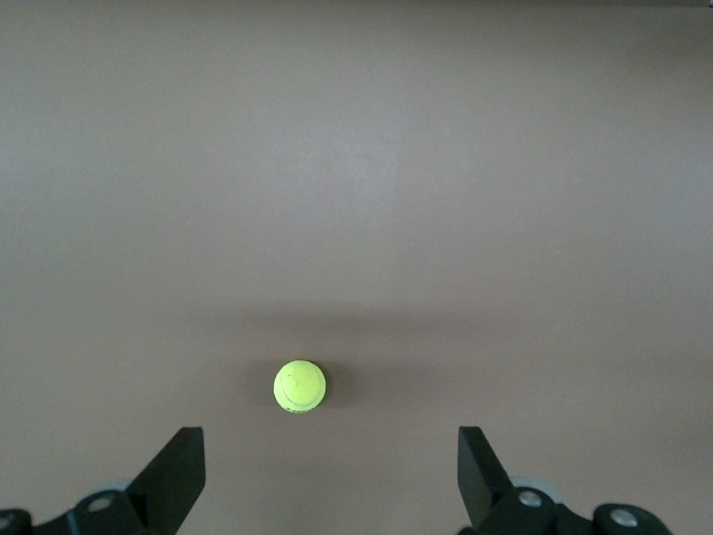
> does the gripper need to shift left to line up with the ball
Yes
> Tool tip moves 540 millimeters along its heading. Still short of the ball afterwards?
No
